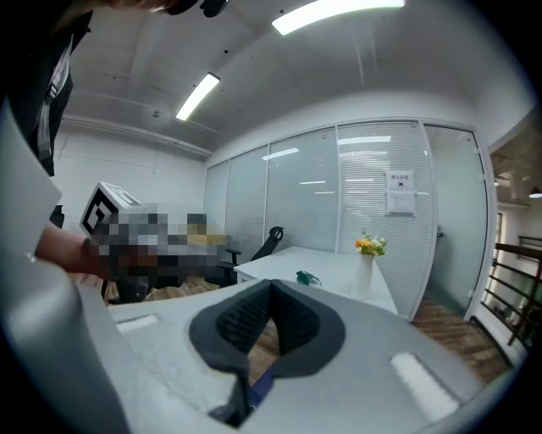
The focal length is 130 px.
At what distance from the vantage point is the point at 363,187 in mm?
1269

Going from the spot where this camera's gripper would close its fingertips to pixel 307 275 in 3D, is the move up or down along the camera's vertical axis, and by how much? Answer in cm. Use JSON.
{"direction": "down", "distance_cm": 27.2}

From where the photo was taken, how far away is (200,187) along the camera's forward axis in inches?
127.02

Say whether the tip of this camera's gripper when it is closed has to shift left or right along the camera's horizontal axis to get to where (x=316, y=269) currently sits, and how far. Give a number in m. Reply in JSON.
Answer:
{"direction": "right", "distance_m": 0.344}

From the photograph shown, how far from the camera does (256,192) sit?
2169 millimetres

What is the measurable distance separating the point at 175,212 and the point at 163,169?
1109mm

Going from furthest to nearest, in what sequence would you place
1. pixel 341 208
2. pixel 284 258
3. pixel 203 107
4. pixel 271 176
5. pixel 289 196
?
pixel 203 107 → pixel 271 176 → pixel 289 196 → pixel 341 208 → pixel 284 258

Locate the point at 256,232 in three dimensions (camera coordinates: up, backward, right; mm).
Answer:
(-273, -2135, -283)

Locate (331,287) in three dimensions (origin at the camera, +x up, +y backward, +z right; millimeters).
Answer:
(-416, -649, 343)

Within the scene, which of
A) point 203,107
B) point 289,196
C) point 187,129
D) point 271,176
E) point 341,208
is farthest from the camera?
point 187,129

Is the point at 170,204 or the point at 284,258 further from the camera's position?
the point at 170,204

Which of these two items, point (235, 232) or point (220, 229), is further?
point (220, 229)

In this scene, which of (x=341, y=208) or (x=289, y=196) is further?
(x=289, y=196)

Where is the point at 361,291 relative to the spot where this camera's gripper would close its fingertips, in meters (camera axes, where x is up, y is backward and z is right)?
(-0.314, -0.392, 0.441)

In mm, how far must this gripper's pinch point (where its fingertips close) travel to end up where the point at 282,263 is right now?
1017

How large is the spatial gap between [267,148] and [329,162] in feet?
3.71

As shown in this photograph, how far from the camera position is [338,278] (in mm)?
757

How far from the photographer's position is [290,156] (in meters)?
1.82

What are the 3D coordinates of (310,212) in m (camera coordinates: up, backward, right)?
(0.057, -1.628, 0.493)

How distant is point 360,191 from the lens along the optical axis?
1.29m

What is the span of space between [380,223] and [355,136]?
1126 mm

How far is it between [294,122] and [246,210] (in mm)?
1736

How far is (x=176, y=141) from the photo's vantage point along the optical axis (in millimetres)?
2170

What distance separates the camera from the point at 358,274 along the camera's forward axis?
53.1 cm

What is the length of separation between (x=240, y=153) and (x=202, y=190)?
1.67 m

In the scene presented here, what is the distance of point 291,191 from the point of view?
179.2 cm

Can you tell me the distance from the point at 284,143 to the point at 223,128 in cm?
223.7
